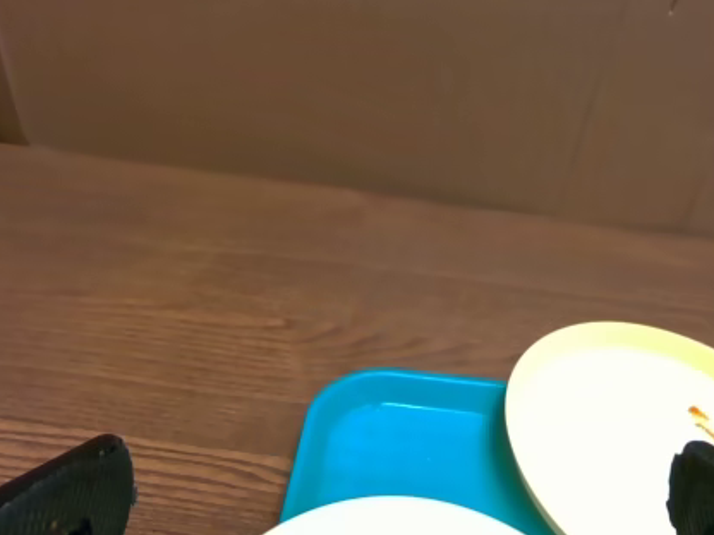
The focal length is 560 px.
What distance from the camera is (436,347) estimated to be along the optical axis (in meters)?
0.389

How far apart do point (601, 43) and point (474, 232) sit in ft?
0.695

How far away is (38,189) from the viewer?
55.0 cm

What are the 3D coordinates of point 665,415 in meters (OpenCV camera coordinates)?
(0.186, 0.090, 0.320)

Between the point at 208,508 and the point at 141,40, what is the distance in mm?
494

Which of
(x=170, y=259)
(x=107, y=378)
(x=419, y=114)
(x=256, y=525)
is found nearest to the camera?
(x=256, y=525)

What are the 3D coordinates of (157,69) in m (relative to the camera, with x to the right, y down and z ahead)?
(-0.208, -0.208, 0.602)

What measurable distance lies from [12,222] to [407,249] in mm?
338

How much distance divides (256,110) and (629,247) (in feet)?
1.360

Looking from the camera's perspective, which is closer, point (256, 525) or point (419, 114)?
point (256, 525)

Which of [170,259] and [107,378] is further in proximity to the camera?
[170,259]

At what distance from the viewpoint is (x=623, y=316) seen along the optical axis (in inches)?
17.38

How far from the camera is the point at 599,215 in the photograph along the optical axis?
59.5 cm

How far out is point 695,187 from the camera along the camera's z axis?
56.3cm

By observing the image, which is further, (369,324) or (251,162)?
(251,162)

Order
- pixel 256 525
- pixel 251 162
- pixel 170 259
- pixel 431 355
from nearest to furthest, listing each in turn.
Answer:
pixel 256 525 < pixel 431 355 < pixel 170 259 < pixel 251 162

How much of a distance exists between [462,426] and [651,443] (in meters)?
0.110

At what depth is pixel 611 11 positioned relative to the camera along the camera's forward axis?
1.592 feet

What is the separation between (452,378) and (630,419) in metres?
0.110

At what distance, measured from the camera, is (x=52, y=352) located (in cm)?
35.7

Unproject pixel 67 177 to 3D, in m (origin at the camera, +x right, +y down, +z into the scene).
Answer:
(-0.286, -0.090, 0.578)

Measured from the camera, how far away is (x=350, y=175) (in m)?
0.621

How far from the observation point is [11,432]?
302 millimetres
